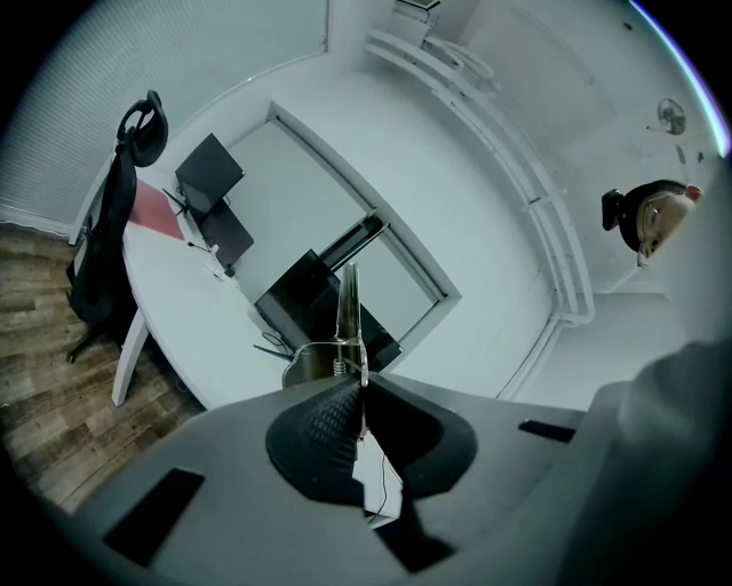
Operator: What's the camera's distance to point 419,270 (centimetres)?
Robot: Depth: 123.9 centimetres.
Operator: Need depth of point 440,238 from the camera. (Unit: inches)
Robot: 42.7 inches from the camera.
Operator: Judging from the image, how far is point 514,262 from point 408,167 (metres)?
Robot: I get 1.191 metres.
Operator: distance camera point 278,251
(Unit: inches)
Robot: About 41.2 inches.
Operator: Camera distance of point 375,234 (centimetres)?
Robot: Around 119.4 centimetres.
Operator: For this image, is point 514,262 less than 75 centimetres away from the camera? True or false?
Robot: false
